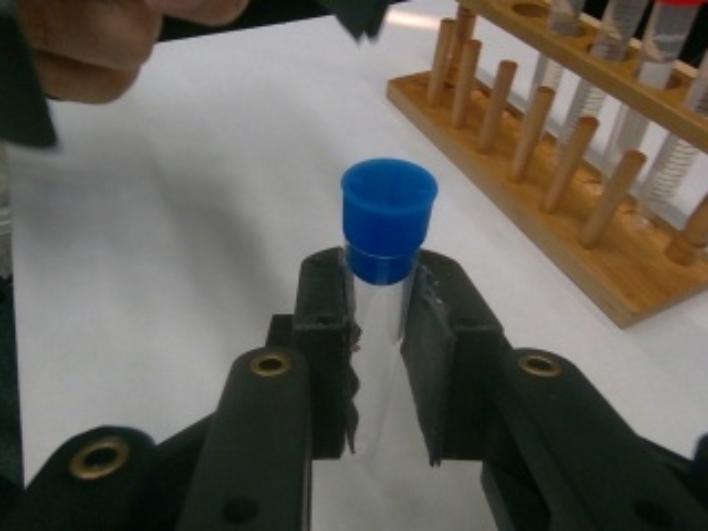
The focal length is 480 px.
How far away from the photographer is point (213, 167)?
31.4 cm

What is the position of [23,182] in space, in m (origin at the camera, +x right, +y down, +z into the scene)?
(-0.212, -0.053, 0.295)

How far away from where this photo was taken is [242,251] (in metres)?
0.266

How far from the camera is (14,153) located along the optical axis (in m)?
0.314

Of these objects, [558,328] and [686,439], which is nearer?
[686,439]

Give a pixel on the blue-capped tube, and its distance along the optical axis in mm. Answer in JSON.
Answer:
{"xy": [381, 299], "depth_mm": 82}

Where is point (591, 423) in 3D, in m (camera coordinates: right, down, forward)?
(0.028, 0.019, 0.059)

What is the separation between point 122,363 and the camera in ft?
0.706

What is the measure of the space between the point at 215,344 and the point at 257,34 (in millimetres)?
341

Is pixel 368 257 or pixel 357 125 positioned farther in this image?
pixel 357 125

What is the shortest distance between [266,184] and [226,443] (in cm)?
26.4

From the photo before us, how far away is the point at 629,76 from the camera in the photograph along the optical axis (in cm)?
24.2

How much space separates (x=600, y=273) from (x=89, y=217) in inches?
11.23

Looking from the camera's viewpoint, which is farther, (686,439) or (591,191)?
(591,191)

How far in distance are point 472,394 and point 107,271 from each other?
0.230 metres

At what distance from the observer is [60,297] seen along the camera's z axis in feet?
0.781

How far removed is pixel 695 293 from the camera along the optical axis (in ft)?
0.832

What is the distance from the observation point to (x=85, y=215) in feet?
0.912
